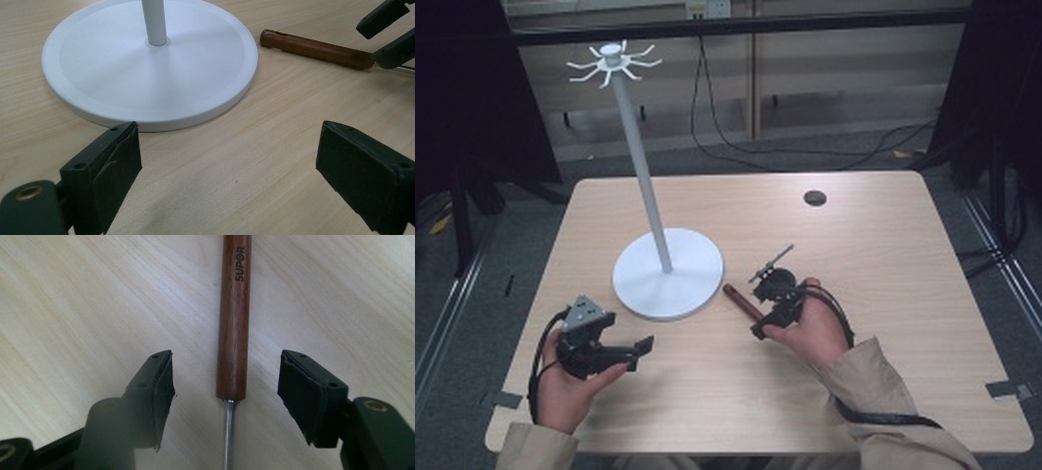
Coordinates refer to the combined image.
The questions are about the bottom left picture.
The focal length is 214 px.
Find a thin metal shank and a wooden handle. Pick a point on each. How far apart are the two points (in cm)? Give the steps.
Thin metal shank: at (227, 436), depth ≈ 12.5 cm
Wooden handle: at (234, 318), depth ≈ 12.1 cm
Offset in the image plane ≈ 6.9 cm
Depth offset = 12.5 - 12.1 = 0.4 cm
Total distance = sqrt(offset in the image plane^2 + depth offset^2) = sqrt(6.9^2 + 0.4^2) = 6.9 cm
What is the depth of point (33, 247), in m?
0.151
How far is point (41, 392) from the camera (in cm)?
13.6
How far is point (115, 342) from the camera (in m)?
0.138
